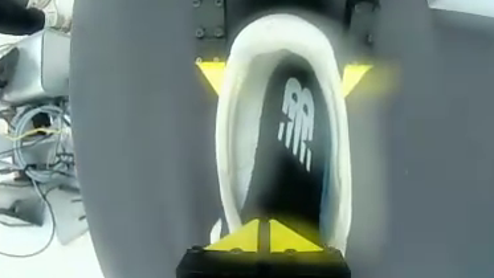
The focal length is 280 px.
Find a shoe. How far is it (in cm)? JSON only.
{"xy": [281, 122], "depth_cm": 19.6}
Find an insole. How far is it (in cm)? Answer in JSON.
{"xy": [293, 146], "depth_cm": 19.4}
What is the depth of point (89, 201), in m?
0.246
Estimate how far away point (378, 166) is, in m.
0.232
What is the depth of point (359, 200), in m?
0.234
